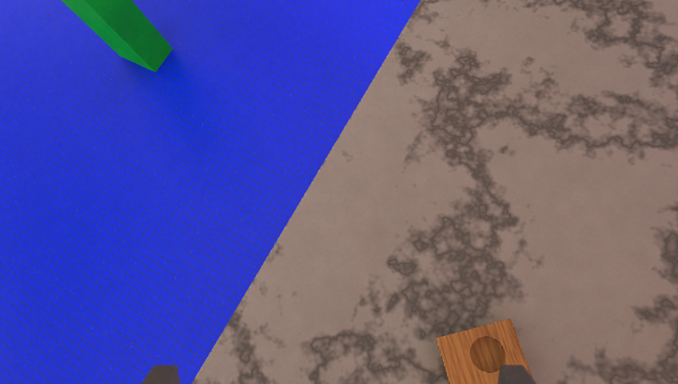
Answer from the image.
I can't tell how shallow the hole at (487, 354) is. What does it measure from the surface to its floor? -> 1.0 cm
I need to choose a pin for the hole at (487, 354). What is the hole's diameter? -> 3.2 cm
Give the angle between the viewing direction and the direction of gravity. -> 22°
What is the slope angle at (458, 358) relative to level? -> 0°
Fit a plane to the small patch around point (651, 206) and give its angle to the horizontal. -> 0°
